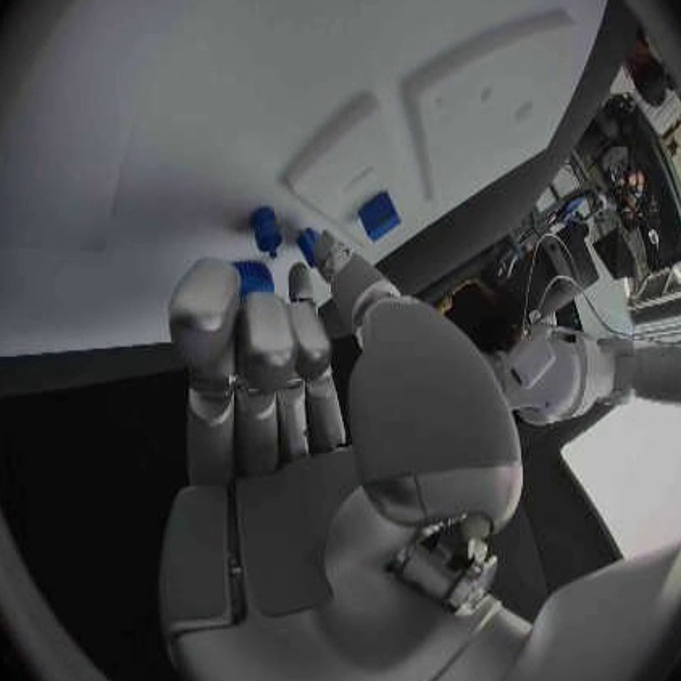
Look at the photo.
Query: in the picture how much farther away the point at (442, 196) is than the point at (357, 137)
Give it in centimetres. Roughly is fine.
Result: 8cm
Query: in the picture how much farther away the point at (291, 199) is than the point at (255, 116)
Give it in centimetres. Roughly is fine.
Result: 5cm
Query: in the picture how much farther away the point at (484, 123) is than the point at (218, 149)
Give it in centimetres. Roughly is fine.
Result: 3cm
